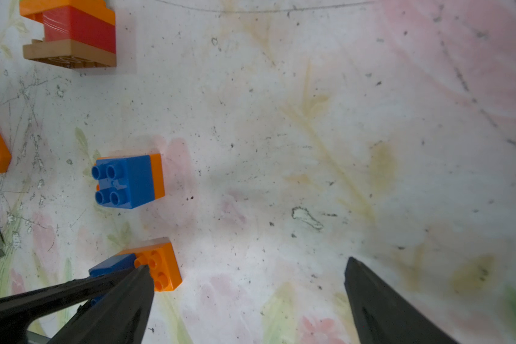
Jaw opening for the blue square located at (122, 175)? 36 millimeters
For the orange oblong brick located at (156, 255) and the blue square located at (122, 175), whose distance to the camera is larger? the orange oblong brick
